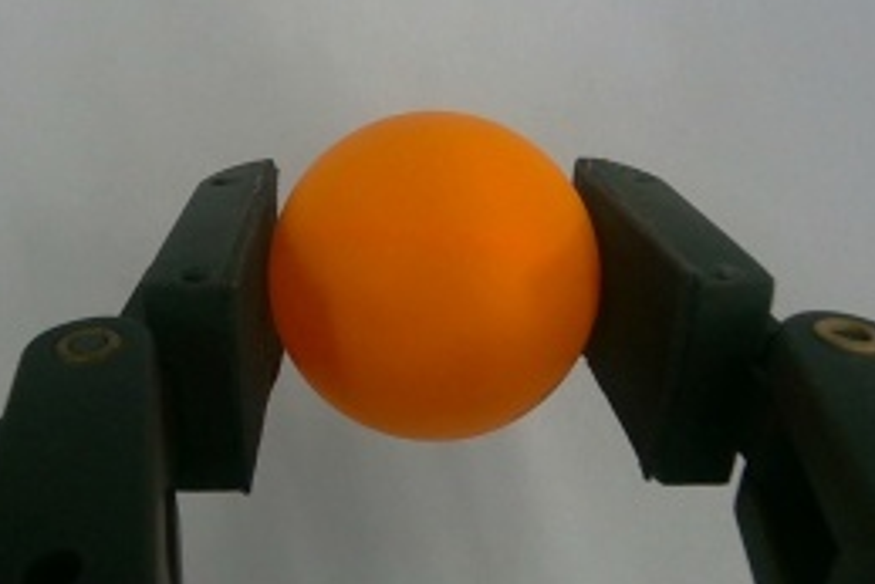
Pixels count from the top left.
Query: Determine whether the orange ball seen at (430, 248) is narrower than 100 millimetres. Reply YES or NO.
Result: YES
Query: Depth estimate for the orange ball seen at (430, 248), please. Report lengths in mm.
Result: I'd say 89 millimetres.
